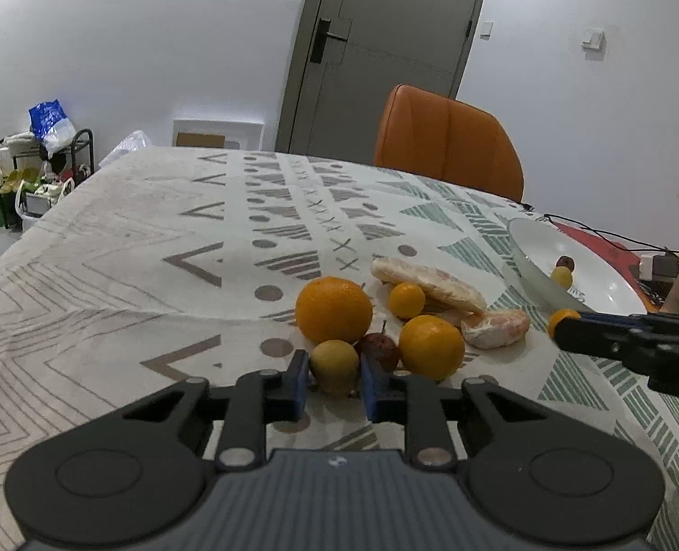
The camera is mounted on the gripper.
What's the 3D distance the spot at (321, 189) to the spot at (473, 45)?

That's roughly 166.6 centimetres.

How far does the spot at (598, 107) lie from the point of view of this shot?

Depth: 75.8 centimetres.

What's the camera's distance to the spot at (321, 189)?

Roughly 37.9 centimetres.

How far from the camera would you say the spot at (473, 45) is?

About 137.1 centimetres from the camera.

